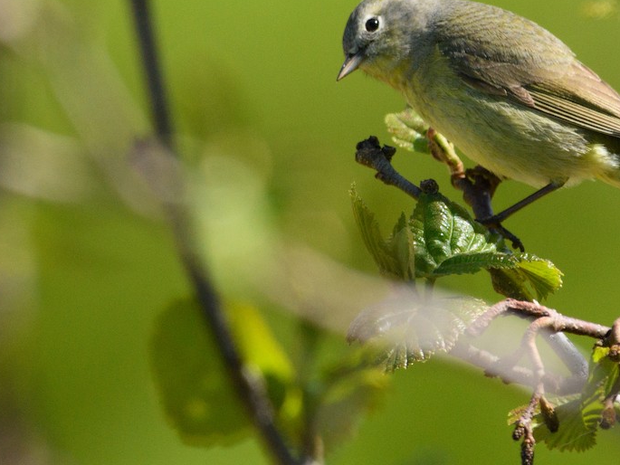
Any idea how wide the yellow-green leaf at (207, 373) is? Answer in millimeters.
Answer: 38 mm
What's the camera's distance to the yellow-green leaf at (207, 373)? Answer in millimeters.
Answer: 394 mm
